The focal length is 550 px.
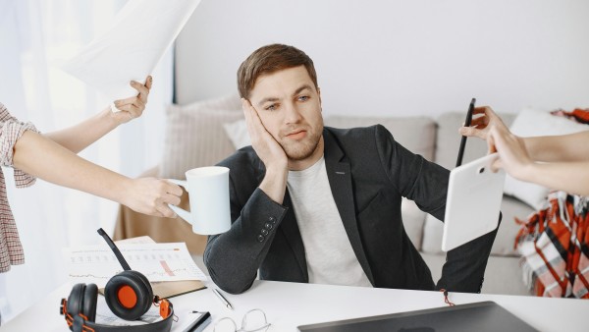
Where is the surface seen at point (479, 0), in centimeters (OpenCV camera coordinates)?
(109, -97, 323)

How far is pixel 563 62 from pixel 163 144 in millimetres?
2369

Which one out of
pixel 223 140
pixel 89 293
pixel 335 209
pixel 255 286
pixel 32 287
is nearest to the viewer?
pixel 89 293

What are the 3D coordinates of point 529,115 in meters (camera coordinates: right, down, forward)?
(1.26, -0.27, 2.94)

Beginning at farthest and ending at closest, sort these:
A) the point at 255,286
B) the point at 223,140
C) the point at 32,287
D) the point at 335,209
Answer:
the point at 223,140
the point at 32,287
the point at 335,209
the point at 255,286

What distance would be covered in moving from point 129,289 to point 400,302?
22.2 inches

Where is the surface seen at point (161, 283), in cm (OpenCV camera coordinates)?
(-31, 27, 129)

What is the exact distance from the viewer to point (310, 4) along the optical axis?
3.44 meters

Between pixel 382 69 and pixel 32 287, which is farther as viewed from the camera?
pixel 382 69

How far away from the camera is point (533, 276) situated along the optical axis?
7.59 feet

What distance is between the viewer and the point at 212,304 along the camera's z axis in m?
1.21

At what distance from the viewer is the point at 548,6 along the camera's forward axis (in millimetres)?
3174

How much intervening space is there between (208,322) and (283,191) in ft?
1.22

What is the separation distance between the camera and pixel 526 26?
3217mm

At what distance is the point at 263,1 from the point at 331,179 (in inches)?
89.0

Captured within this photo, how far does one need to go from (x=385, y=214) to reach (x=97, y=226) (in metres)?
1.85

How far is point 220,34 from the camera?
3.59 m

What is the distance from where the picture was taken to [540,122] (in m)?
2.83

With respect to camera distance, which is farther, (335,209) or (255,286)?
(335,209)

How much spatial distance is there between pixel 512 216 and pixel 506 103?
37.9 inches

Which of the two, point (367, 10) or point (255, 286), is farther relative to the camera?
point (367, 10)

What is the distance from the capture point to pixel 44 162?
107cm

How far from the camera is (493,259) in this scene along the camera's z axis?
250 centimetres
